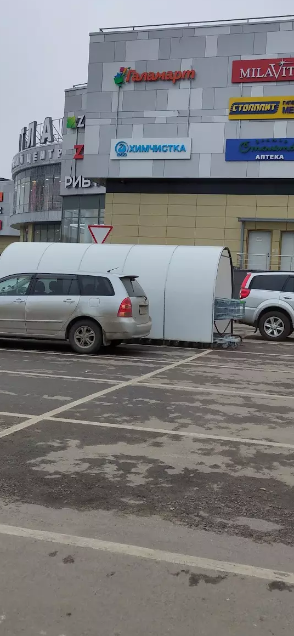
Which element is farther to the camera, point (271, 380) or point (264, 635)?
point (271, 380)

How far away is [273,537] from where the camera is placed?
170 inches

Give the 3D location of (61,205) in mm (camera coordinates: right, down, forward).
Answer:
(-6741, -8866, 53185)

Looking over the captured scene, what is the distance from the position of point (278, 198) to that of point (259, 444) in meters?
25.0

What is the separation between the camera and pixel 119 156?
1242 inches

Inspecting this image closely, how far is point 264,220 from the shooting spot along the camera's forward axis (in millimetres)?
30608

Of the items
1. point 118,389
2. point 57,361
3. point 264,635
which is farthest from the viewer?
point 57,361

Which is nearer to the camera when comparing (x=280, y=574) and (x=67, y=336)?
(x=280, y=574)

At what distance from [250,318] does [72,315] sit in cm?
668

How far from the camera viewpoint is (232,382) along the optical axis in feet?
34.6

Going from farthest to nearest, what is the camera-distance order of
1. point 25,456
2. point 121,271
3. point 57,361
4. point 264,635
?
point 121,271 → point 57,361 → point 25,456 → point 264,635

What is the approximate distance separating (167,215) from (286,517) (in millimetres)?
28031

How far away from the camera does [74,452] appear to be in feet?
20.0

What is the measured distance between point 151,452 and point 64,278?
7.86m

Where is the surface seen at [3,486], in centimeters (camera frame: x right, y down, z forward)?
(-105, 123, 506)

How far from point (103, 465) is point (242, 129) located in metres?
26.2

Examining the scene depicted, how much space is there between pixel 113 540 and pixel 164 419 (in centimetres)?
357

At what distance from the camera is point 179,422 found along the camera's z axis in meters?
7.50

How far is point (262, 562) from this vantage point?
3924 millimetres

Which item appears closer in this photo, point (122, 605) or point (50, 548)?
point (122, 605)

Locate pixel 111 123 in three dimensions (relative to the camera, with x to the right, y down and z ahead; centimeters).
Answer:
(-169, -914, 3144)

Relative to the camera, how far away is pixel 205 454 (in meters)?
6.22

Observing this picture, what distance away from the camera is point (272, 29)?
2894 centimetres
